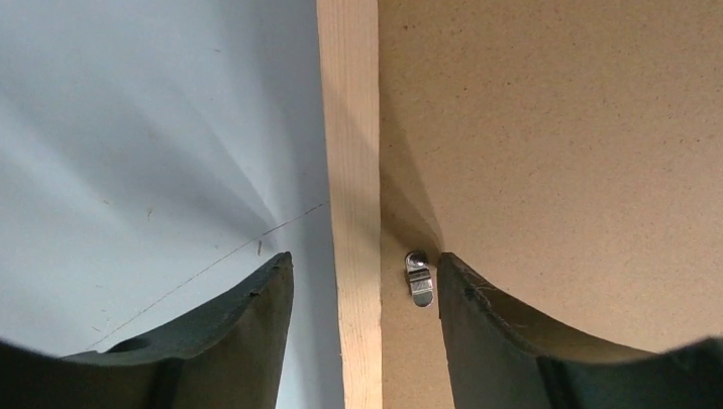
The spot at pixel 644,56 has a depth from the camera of 12.5 cm.
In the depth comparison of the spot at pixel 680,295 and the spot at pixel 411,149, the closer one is the spot at pixel 411,149.
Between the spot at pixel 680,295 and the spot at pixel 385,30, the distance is 15.8 cm.
